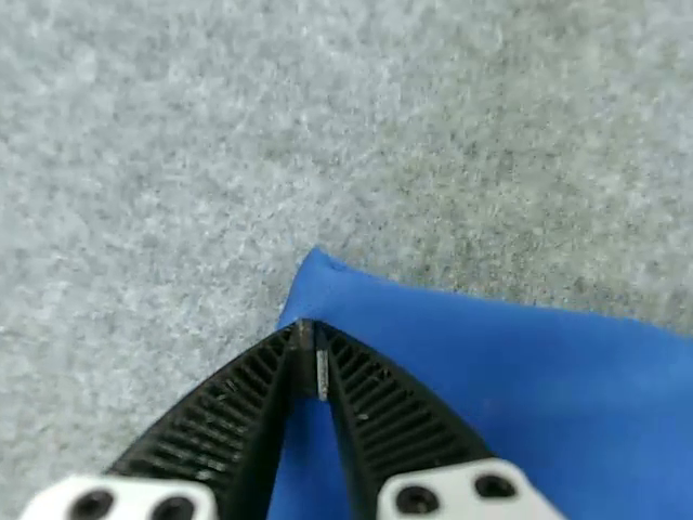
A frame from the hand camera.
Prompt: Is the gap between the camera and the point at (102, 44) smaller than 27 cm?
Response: Yep

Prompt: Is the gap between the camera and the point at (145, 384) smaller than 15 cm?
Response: Yep

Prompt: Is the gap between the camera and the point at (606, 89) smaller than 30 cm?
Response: Yep

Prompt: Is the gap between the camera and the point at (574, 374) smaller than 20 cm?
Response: Yep

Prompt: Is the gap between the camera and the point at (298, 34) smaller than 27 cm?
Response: Yep

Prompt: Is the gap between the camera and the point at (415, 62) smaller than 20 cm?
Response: Yep

